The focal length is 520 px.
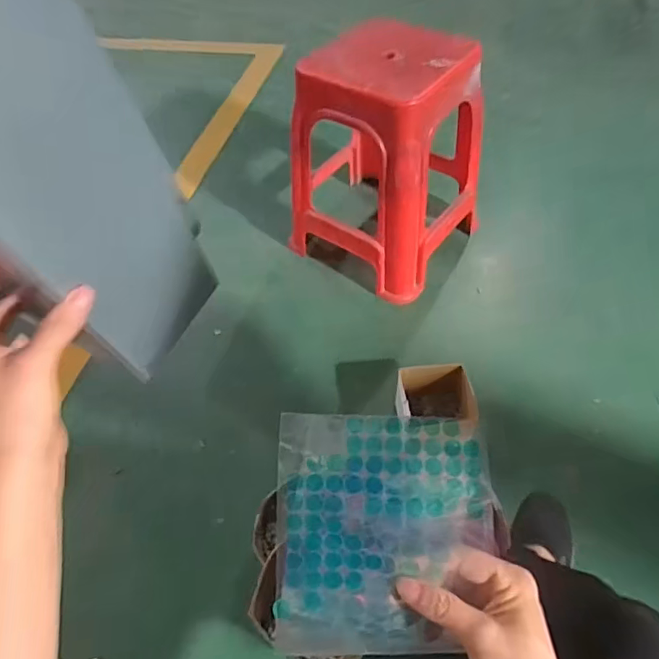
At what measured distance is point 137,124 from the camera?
35.6cm

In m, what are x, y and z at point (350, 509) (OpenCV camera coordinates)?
(0.014, 0.117, 0.340)

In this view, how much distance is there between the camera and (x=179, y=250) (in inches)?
16.25

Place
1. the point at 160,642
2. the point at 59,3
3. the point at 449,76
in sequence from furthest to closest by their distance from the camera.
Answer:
the point at 449,76 > the point at 160,642 > the point at 59,3

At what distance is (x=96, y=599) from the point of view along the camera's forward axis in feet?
2.54

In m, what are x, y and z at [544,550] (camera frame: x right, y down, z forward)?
(0.297, 0.306, 0.727)

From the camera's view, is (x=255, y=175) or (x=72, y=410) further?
(x=255, y=175)

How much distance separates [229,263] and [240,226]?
9.9 centimetres

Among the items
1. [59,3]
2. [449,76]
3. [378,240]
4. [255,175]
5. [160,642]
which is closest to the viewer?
[59,3]

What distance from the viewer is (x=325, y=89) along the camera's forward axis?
1034 mm

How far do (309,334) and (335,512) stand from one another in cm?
97.9

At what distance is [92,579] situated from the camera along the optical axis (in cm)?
77.9

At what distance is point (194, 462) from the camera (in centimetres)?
91.1

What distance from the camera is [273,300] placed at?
133.8 centimetres

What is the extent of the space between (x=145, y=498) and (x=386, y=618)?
0.62 metres

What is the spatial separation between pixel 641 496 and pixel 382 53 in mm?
1043

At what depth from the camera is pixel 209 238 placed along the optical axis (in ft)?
4.37

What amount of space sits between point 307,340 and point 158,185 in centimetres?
93.9

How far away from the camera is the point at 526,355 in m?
1.34

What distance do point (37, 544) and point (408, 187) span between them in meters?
0.94

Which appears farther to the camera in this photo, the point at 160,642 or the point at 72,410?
the point at 72,410

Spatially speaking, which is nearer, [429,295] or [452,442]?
[452,442]

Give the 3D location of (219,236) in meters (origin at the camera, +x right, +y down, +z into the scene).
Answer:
(-0.286, -0.241, 1.339)
